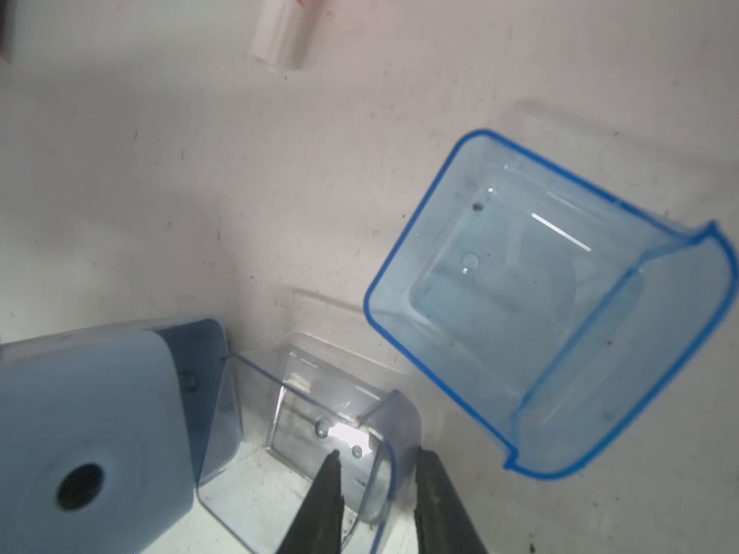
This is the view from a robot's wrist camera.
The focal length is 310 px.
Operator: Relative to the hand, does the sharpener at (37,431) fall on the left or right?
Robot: left
